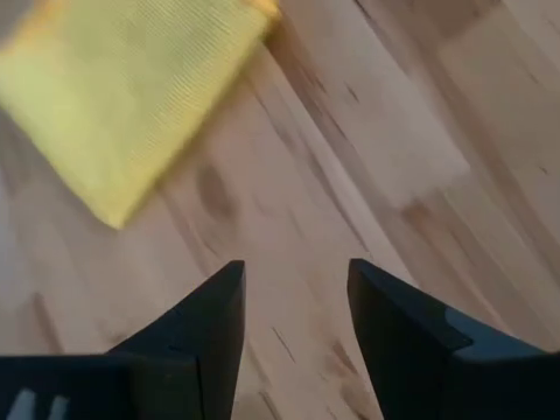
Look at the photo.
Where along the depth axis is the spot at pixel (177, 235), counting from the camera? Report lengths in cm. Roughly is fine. 21 cm
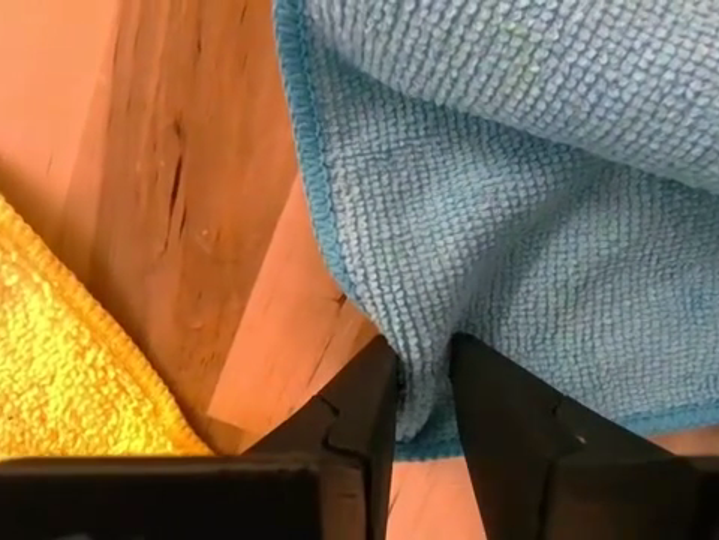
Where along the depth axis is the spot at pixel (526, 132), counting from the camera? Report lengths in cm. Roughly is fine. 9 cm
